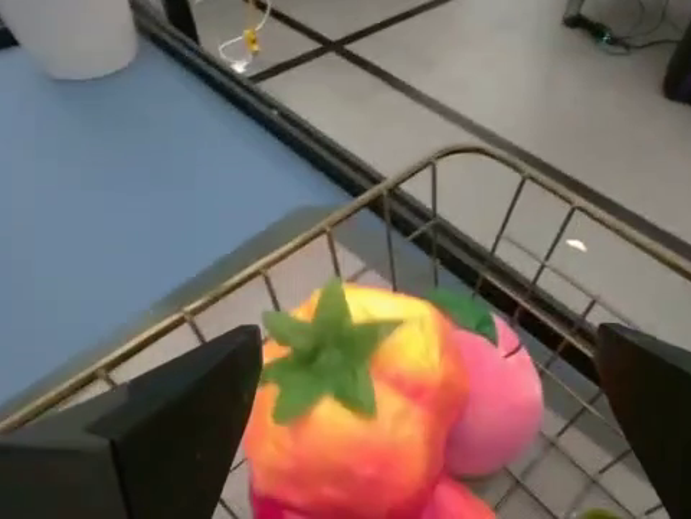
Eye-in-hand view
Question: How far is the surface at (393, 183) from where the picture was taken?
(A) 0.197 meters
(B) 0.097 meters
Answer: A

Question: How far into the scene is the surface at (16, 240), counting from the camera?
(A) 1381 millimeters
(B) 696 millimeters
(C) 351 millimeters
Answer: C

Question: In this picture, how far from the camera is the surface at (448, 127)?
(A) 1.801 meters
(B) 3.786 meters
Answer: A

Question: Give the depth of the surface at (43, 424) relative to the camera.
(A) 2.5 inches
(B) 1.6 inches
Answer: A

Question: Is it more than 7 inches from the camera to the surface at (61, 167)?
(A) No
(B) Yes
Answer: B

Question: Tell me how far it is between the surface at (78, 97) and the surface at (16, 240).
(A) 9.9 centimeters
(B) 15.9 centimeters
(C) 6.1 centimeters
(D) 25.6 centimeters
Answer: B

